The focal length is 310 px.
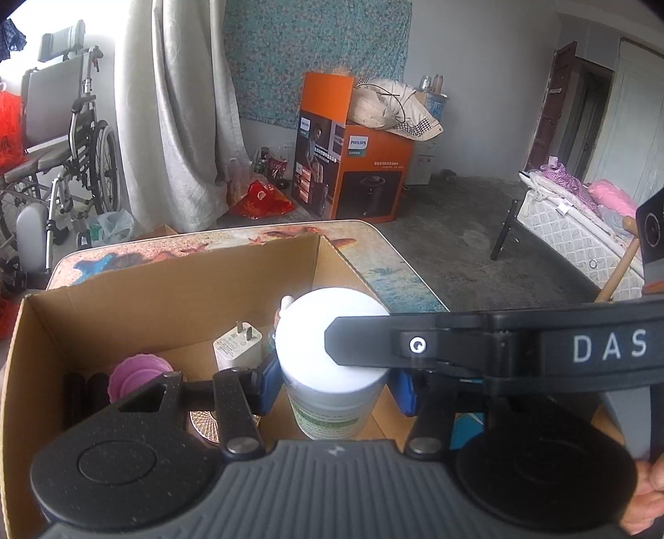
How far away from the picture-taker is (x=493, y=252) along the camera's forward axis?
1519 mm

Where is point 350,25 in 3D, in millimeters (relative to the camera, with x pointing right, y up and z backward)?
(104, 1634, -1460)

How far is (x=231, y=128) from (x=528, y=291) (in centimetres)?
159.3

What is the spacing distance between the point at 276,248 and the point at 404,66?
7.284ft

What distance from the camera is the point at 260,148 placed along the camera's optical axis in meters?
1.75

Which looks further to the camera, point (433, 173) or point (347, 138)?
point (433, 173)

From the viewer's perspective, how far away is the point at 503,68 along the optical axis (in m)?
2.06

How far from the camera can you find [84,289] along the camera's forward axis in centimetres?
20.2

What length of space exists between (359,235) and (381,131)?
94.1 centimetres

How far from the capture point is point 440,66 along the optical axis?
187.0cm

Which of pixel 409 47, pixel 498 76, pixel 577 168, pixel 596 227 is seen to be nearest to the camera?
pixel 596 227

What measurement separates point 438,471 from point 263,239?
1.571 ft

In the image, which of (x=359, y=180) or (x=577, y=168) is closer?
(x=359, y=180)

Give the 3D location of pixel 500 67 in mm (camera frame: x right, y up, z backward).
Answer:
(1543, 2000, -2038)

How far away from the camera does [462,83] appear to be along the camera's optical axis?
2039mm

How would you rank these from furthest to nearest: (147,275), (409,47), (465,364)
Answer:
1. (409,47)
2. (147,275)
3. (465,364)

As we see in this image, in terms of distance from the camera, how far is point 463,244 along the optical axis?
1613 mm

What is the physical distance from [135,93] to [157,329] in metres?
1.01

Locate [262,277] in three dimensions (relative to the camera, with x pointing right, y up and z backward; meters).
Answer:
(-0.072, 0.005, -0.300)

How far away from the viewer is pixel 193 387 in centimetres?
8.9

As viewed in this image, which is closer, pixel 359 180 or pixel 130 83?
pixel 130 83

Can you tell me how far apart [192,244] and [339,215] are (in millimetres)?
1071

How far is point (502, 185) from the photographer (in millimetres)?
2837
